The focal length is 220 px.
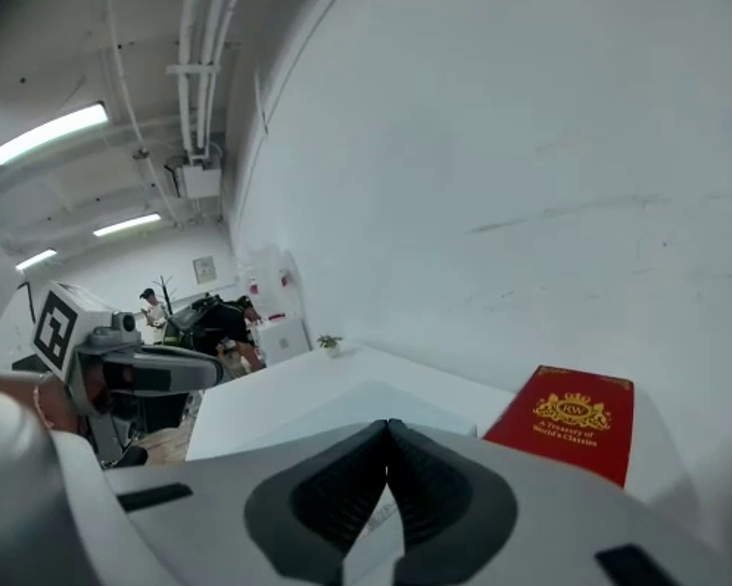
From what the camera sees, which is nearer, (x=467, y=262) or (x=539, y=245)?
(x=539, y=245)

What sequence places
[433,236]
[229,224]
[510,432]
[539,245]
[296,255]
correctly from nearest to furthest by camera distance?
[510,432] < [539,245] < [433,236] < [296,255] < [229,224]

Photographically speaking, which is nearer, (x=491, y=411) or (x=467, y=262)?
(x=491, y=411)

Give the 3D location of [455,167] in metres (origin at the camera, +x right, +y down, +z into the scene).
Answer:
(0.177, -0.260, 0.401)

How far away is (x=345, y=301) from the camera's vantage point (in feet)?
2.955

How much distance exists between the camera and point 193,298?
425.1cm

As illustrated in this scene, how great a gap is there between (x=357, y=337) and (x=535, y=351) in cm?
66.6

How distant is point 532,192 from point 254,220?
7.463 ft

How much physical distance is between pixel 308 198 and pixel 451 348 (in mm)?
870

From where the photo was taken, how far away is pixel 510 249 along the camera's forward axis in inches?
13.94

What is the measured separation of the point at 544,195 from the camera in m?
0.283

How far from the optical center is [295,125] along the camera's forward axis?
36.89 inches

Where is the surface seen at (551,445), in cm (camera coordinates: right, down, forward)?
(21.3, 17.6, 17.1)

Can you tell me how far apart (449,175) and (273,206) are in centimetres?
134.4

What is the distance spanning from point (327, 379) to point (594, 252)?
0.683 metres

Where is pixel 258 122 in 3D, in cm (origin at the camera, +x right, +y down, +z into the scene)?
(-81.9, -126.9, 139.1)

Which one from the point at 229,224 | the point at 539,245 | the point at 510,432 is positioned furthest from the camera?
the point at 229,224

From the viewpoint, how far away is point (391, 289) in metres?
0.656

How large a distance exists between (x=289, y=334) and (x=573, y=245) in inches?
56.57

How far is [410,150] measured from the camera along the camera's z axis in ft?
1.575

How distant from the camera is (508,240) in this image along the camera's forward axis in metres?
0.353

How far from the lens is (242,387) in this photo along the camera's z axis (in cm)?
67.0

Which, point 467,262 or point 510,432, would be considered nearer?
point 510,432
